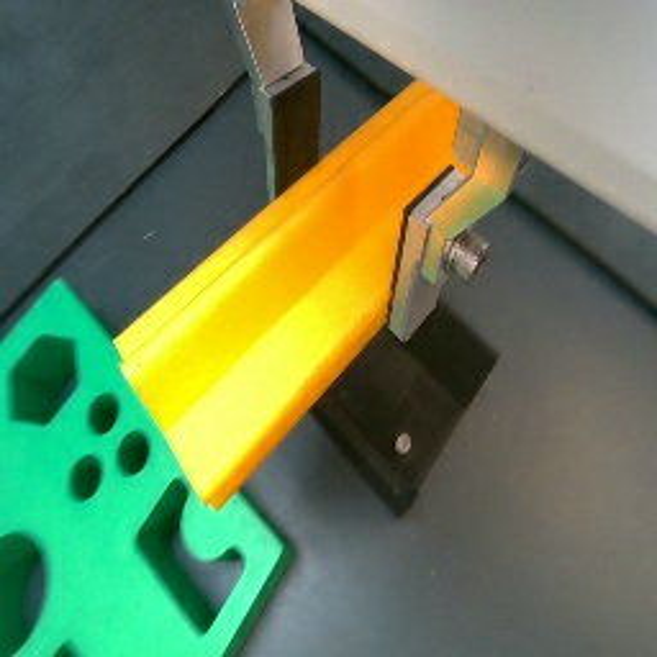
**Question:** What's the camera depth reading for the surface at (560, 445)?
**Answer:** 0.287 meters.

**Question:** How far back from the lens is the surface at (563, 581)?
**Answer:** 0.261 meters.

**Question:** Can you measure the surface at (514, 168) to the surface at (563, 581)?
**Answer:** 0.250 meters.

